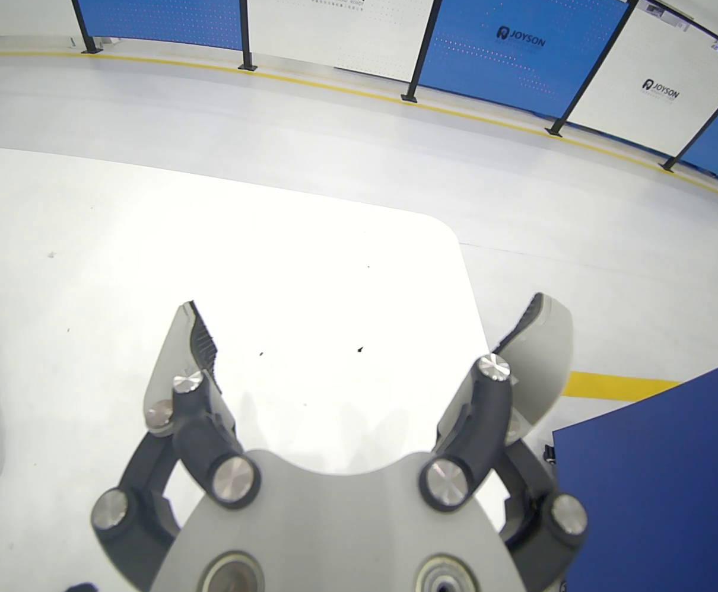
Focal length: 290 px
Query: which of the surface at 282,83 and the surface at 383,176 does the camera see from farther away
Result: the surface at 282,83
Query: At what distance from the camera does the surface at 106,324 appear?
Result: roughly 0.8 ft
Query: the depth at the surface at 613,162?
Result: roughly 8.1 ft
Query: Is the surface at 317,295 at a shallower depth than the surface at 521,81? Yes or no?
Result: yes
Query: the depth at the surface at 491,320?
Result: roughly 3.9 ft
